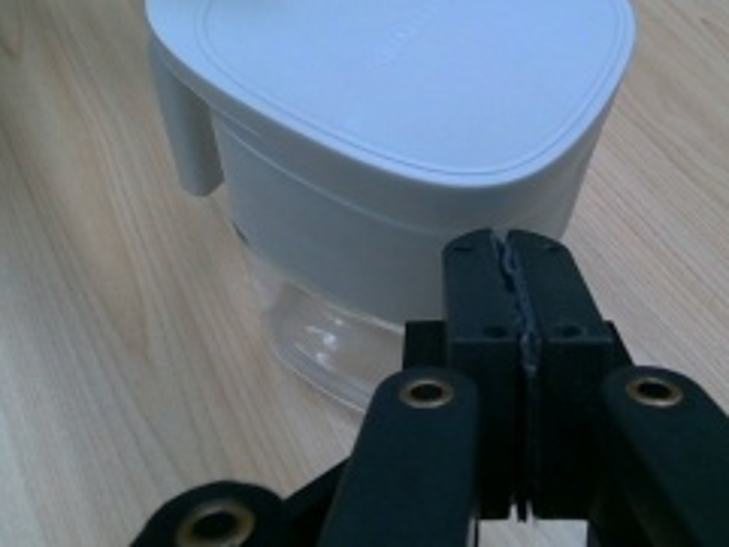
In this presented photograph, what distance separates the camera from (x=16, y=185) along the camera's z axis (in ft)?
0.791

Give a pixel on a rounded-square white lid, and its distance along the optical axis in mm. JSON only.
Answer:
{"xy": [397, 19], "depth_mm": 111}

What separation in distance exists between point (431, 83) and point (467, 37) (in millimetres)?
16

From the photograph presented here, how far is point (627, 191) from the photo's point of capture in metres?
0.250

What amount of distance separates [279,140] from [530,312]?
0.148 ft

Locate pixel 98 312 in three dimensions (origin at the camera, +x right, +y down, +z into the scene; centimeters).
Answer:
(-8.2, 1.2, 21.8)

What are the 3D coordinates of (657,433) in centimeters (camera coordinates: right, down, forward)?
(2.9, 1.6, 6.2)

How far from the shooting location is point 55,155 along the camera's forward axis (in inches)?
9.80

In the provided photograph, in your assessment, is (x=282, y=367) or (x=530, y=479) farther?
(x=282, y=367)

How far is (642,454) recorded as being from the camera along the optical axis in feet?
0.195

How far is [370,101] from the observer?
0.096 m

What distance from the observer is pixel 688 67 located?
0.289 metres

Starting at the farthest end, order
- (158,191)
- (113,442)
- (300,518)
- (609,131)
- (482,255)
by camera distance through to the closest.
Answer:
(609,131) > (158,191) > (113,442) > (482,255) > (300,518)

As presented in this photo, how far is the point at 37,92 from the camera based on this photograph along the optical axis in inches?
10.38

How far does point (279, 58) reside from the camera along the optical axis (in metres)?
0.099

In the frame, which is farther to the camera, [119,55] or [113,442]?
[119,55]

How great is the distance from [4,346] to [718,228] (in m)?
0.249

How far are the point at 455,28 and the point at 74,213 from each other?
17.0 centimetres
